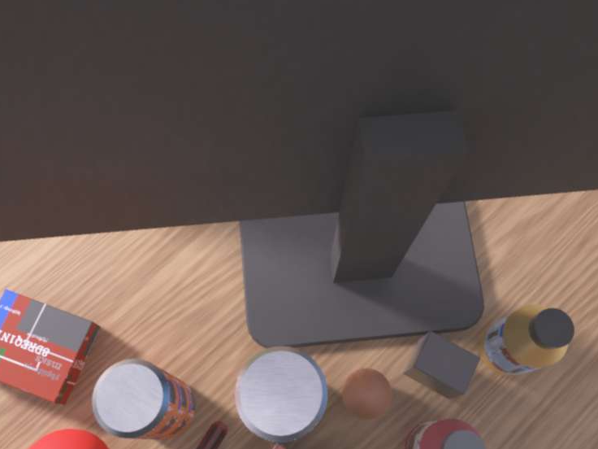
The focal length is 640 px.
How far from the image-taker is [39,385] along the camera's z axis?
1.777 ft

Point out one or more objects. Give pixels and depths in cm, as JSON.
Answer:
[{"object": "monitor", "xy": [305, 129], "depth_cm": 35.5}, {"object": "box", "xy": [36, 346], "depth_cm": 55.2}, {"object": "can", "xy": [142, 402], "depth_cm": 43.6}, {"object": "block", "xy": [441, 365], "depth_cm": 52.5}]

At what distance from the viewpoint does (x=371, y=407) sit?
528 millimetres

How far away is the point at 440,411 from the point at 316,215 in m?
0.211

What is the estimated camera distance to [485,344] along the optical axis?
56.7 cm

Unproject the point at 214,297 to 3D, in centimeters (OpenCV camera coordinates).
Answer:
(-7.9, 6.8, 59.6)

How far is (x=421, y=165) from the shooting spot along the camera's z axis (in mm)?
350

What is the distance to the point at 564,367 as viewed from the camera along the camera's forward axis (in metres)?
0.579

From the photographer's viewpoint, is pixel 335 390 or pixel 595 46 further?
pixel 335 390

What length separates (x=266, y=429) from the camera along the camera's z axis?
1.452 feet

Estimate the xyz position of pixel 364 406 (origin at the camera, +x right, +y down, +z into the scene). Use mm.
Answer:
(54, 150, 528)

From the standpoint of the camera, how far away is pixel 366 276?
0.580m

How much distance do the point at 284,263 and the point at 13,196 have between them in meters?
0.261

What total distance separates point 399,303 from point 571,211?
201 mm

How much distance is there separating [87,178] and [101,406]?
0.158 m

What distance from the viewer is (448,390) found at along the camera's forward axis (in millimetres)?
534

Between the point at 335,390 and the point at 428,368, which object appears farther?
the point at 335,390

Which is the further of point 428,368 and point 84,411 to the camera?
point 84,411
